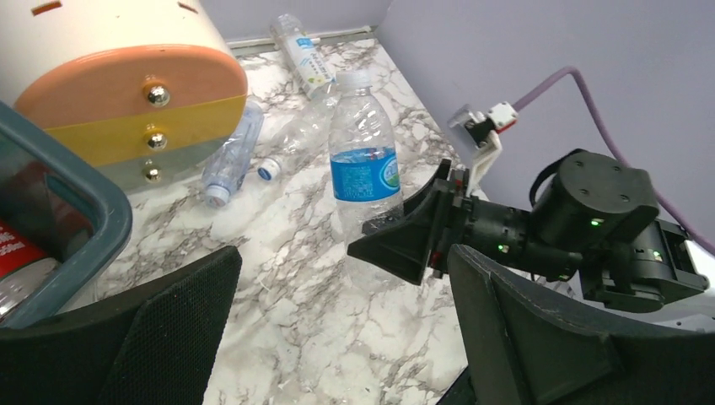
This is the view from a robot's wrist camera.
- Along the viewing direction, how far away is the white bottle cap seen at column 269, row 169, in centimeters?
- 56.5 centimeters.
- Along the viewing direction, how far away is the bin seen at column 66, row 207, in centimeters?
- 17.9 centimeters.
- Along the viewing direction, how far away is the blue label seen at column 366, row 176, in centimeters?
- 33.4 centimeters.
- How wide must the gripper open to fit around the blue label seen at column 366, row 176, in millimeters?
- 62 millimeters or so.
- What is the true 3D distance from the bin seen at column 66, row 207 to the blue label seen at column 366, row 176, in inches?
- Somewhere around 8.6 inches.
